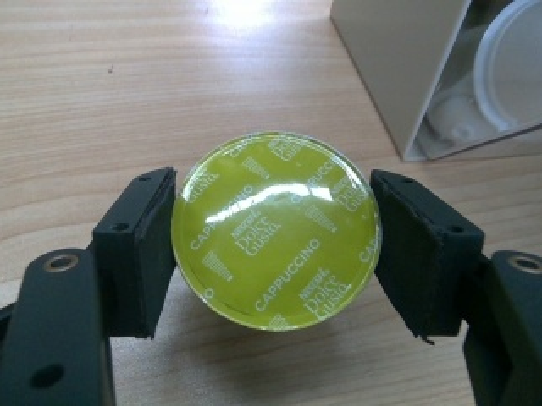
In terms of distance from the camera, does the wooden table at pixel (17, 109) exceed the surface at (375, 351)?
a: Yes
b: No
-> a
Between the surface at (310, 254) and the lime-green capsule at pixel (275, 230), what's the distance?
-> 0.4 inches.
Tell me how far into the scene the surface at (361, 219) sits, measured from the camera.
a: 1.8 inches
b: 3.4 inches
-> b
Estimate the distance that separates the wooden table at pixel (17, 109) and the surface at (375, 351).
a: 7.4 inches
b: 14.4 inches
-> a
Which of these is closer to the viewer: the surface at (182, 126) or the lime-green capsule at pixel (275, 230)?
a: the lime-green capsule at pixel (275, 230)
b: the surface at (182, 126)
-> a
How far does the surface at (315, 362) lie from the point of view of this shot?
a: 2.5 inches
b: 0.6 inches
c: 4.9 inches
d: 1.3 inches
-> c
